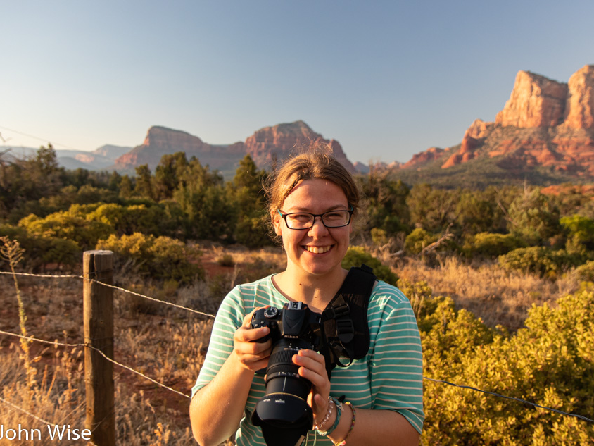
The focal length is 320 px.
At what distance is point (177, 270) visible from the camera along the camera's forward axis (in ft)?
23.6

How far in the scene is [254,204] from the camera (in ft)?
53.9

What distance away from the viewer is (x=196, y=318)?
5.38m

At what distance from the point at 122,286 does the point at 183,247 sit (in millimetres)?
1701

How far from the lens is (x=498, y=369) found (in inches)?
78.4

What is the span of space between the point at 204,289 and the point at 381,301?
5684mm

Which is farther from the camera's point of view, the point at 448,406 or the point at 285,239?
the point at 448,406

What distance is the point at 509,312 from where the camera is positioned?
5.14 metres

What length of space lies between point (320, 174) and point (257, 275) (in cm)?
617

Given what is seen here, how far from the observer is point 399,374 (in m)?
1.11

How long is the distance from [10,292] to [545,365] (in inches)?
300

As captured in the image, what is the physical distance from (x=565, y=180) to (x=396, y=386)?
88.8 m

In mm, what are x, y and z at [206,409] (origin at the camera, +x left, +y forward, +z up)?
(311, 1125, -644)

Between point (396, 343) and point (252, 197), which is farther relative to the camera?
point (252, 197)

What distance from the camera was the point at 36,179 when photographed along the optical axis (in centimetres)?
1400

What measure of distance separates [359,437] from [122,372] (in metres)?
3.83

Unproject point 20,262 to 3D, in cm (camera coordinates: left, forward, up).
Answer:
(554, 670, -79)

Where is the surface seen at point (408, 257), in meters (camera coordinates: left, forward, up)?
(-3.43, 9.72, -1.06)

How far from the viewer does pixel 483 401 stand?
6.13 ft

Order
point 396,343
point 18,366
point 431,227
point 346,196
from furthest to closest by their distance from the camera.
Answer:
point 431,227, point 18,366, point 346,196, point 396,343

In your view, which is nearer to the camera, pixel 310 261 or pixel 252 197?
pixel 310 261

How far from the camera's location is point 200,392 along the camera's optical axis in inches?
45.9

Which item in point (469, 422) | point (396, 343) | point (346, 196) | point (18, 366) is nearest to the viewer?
point (396, 343)
